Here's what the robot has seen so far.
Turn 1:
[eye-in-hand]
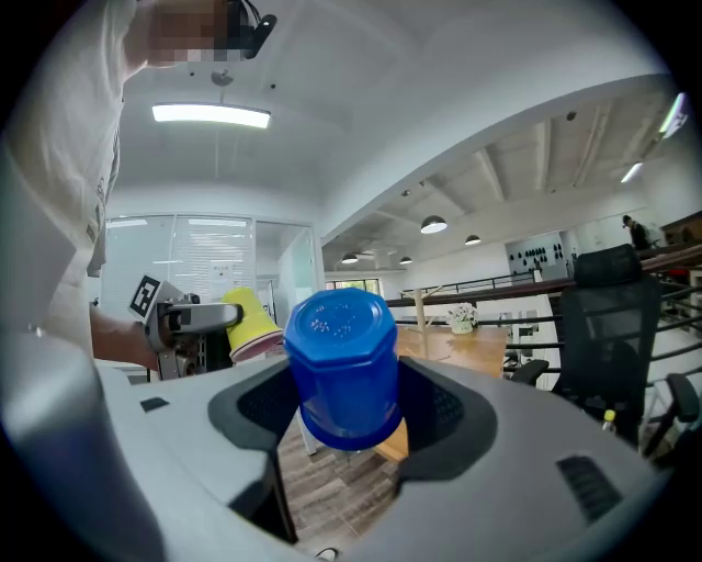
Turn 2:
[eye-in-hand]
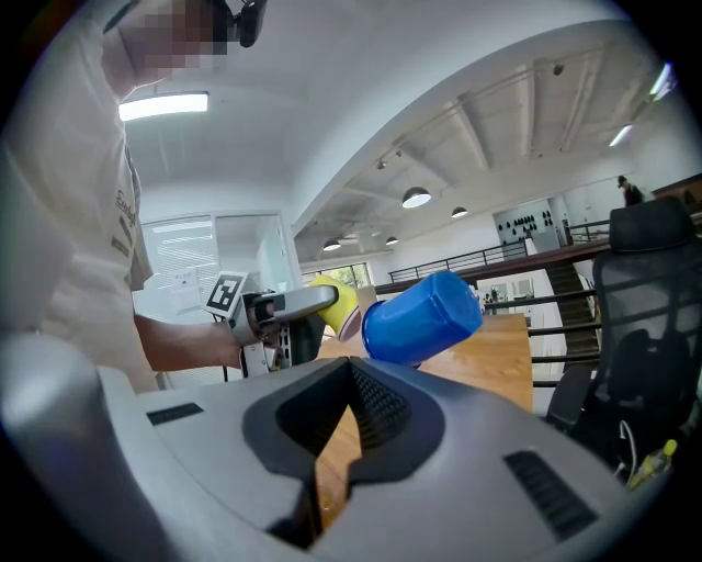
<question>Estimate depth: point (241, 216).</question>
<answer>Approximately 2.02m.</answer>
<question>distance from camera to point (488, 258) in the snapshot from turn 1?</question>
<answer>Approximately 5.30m.</answer>
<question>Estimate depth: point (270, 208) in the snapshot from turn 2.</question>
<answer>Approximately 2.27m.</answer>
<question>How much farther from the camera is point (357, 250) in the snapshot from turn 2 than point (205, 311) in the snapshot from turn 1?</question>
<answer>5.84m.</answer>
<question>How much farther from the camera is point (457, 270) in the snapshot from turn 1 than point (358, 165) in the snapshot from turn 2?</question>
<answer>4.75m.</answer>
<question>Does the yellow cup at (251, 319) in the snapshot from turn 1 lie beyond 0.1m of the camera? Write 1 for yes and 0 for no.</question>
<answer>1</answer>
